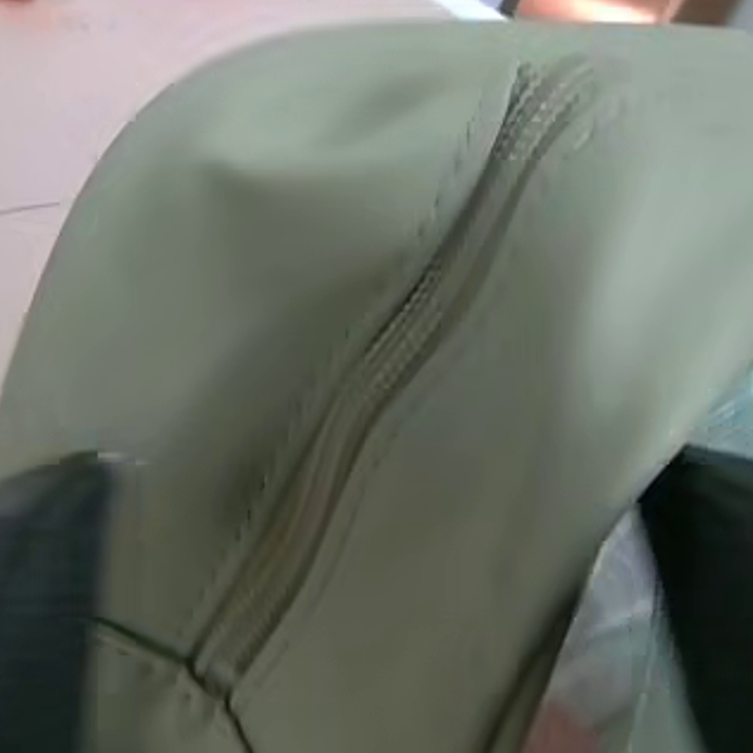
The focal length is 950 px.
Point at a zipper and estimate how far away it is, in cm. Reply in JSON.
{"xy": [275, 563], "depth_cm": 10.7}
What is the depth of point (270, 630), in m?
0.108
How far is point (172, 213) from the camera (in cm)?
11.2
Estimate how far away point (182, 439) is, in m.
0.113
